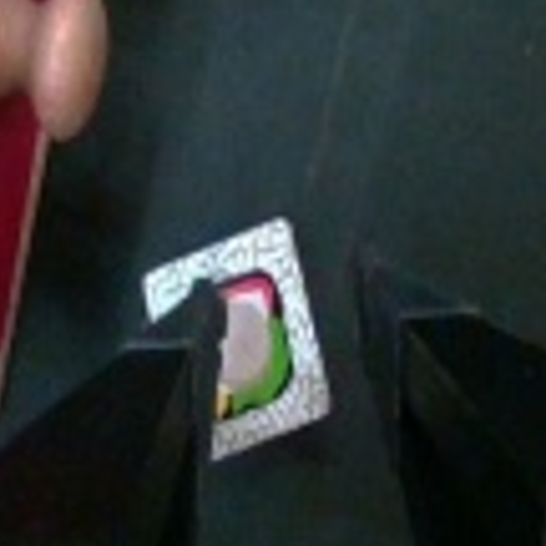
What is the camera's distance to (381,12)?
0.236 meters

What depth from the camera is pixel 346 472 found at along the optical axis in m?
0.247

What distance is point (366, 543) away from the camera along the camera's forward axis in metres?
0.249

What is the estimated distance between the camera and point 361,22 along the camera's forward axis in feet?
0.777

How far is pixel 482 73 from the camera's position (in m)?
0.238

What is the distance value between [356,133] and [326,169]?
12 millimetres

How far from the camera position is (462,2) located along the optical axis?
23.6cm

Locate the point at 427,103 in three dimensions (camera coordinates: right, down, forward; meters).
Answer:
(0.047, -0.039, 0.239)

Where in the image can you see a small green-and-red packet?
[245, 346]

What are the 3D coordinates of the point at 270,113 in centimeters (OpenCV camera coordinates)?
(-0.1, -3.6, 23.9)

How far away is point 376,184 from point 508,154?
4.1cm

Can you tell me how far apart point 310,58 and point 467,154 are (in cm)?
5.2

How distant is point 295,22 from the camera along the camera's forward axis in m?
0.237

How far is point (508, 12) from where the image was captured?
0.236 meters

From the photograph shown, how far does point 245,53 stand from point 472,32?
69 mm
